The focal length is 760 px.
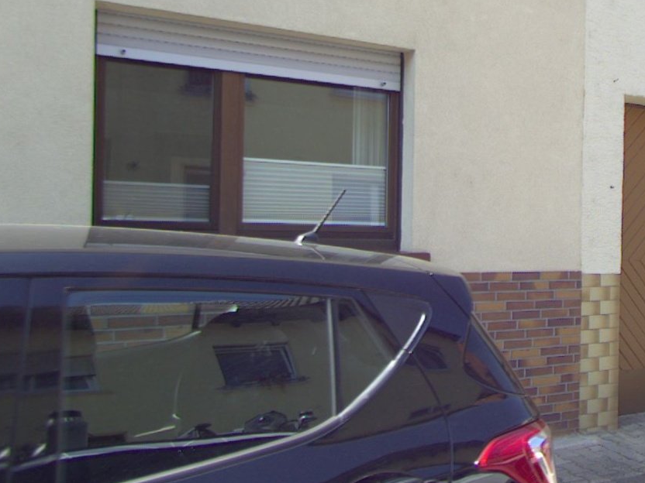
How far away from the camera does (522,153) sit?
5209 millimetres

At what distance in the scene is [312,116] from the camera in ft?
29.1

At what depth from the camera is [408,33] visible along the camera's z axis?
192 inches

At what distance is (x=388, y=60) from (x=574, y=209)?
172 centimetres

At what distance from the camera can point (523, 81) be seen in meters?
5.19

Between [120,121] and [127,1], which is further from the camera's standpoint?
[120,121]

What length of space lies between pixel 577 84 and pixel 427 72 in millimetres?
1267

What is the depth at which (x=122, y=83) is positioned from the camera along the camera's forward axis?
8.10 m

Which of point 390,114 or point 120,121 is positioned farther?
point 120,121

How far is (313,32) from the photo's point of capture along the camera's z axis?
466cm

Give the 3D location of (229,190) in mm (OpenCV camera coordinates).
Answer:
(-531, -298, 4700)

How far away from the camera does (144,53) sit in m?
4.47

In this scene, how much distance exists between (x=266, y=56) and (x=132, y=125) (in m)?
3.78

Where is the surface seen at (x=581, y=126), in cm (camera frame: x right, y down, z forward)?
(189, -81, 537)

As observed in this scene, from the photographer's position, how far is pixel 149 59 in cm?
446

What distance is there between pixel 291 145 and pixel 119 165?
1.81 meters

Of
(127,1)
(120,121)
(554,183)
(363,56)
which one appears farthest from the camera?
(120,121)

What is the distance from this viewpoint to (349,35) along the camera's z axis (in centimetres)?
471

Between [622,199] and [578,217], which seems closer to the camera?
[578,217]

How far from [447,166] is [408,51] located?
2.50ft

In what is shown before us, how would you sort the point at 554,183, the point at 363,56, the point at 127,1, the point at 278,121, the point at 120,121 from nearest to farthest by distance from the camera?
the point at 127,1, the point at 363,56, the point at 554,183, the point at 120,121, the point at 278,121

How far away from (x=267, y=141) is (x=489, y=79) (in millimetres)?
3951

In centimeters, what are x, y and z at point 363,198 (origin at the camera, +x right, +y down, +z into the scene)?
(28, -28, 510)
